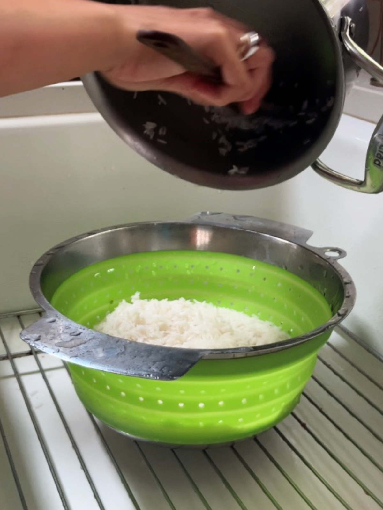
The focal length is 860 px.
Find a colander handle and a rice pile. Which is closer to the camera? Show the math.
Colander handle: at (107, 350), depth: about 54.7 cm
Rice pile: at (187, 324), depth: about 73.1 cm
Comparison: 54.7 < 73.1
Closer to the camera: colander handle
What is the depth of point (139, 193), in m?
0.854
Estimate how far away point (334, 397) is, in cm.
70.9
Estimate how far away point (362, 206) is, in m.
0.800
